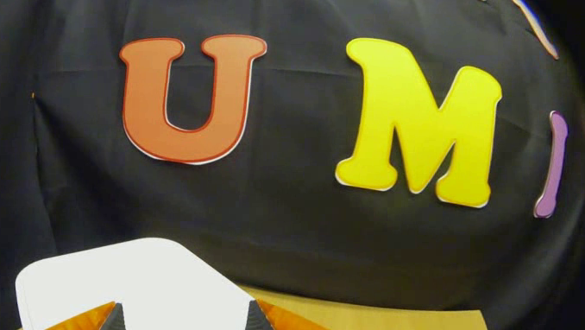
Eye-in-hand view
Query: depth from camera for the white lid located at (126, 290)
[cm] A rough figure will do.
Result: Estimated at 20 centimetres.
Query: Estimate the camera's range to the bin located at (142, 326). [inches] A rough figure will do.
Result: The depth is 6 inches.
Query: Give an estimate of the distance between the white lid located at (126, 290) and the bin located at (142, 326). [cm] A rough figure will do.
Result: 6 centimetres
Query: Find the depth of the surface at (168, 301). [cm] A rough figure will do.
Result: Maybe 20 centimetres.
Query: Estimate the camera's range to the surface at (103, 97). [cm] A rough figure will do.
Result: Somewhere near 48 centimetres.
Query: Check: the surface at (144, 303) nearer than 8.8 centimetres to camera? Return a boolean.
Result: False
